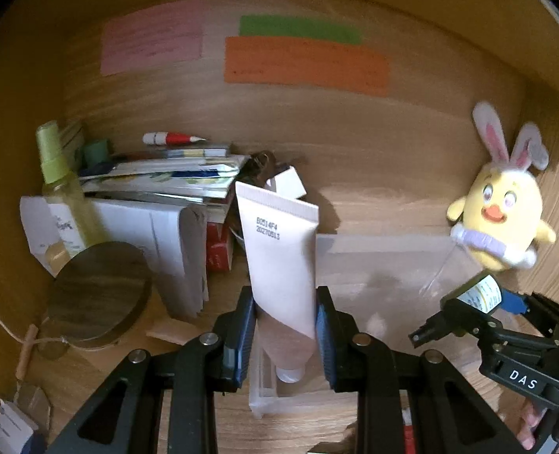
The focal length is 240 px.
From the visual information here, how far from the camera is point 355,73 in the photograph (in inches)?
9.81

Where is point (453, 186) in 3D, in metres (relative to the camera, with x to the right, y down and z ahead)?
(0.314, -0.076, 0.350)

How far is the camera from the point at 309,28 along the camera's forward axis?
0.702ft

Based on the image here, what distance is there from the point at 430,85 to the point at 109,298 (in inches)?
16.82

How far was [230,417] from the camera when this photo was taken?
155mm

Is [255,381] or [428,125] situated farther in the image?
[428,125]

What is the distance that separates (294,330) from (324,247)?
6.38 inches

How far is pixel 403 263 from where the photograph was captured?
0.270 m

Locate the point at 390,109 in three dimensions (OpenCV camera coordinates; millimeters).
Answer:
(151, -163, 278)

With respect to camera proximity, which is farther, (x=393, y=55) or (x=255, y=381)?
(x=393, y=55)

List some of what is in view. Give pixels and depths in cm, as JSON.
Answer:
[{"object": "pale pink tube", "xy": [281, 262], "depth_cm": 9.1}]

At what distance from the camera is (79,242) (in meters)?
0.147

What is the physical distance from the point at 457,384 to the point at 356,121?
31.1 centimetres

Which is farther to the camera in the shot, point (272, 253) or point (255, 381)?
point (255, 381)

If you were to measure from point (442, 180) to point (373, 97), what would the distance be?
0.646 ft

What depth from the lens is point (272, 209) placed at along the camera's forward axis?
3.31 inches

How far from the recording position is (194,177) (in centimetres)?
20.2

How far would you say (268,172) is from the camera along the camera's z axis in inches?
9.79
